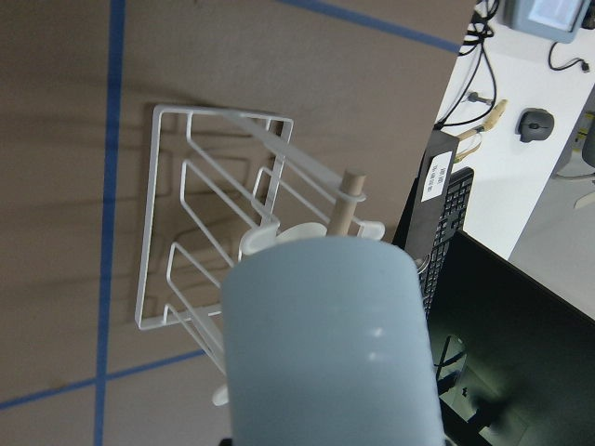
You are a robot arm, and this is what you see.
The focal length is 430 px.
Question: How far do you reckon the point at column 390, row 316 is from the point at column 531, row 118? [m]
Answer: 0.903

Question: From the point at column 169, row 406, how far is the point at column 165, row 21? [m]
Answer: 0.441

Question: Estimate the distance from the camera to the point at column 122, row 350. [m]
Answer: 0.450

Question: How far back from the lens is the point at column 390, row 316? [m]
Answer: 0.130

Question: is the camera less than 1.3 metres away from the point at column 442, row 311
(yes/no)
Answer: Yes.

